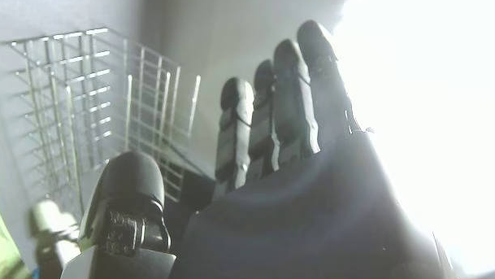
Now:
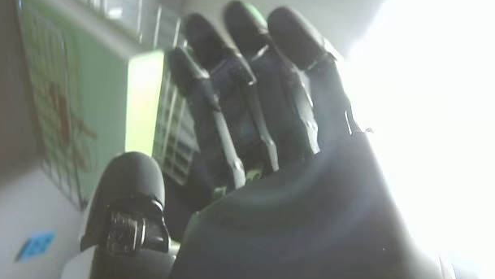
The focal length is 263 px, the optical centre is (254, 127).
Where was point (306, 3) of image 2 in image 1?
[272, 30]
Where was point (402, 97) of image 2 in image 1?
[366, 102]
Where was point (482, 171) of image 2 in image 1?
[448, 161]
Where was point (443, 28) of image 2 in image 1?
[390, 40]
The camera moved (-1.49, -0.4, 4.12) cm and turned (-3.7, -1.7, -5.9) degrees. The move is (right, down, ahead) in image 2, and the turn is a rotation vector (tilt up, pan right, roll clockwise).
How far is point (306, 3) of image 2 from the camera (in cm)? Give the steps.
Same point in image 1: (272, 30)
Lens distortion: small
With the camera's turn undone = (272, 30) rotated by (3.7, 1.7, 5.9) degrees = (291, 13)
Disparity in x = 291 - 306 = -15 px
Pixels from centre = 291 - 254 = 37 px
Depth = (focal length * move right - pixels from centre * move ahead) / disparity = (263 * (-1.49) - 37 * 4.12) / (-15) = (-391.87 - 152.44) / (-15) = -544.31 / (-15) = 36.3 cm
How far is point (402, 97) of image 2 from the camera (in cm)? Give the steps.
Same point in image 1: (366, 102)
Lens distortion: small
With the camera's turn undone = (366, 102) rotated by (3.7, 1.7, 5.9) degrees = (379, 97)
Disparity in x = 379 - 402 = -23 px
Pixels from centre = 379 - 254 = 125 px
Depth = (focal length * move right - pixels from centre * move ahead) / disparity = (263 * (-1.49) - 125 * 4.12) / (-23) = (-391.87 - 515) / (-23) = -906.87 / (-23) = 39.4 cm
